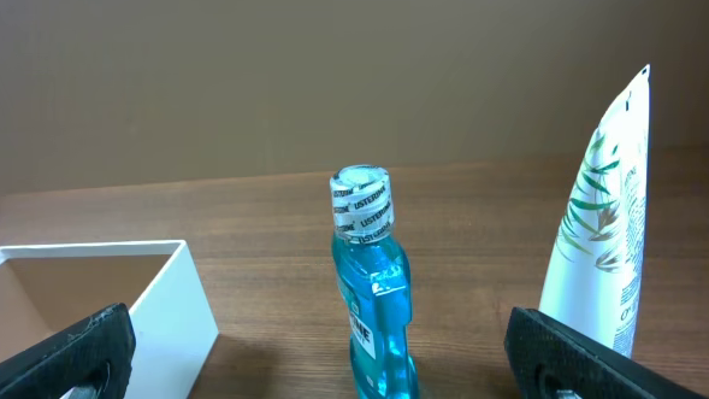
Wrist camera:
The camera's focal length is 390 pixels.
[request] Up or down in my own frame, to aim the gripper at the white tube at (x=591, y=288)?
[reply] down
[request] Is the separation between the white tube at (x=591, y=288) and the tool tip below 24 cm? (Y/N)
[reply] Y
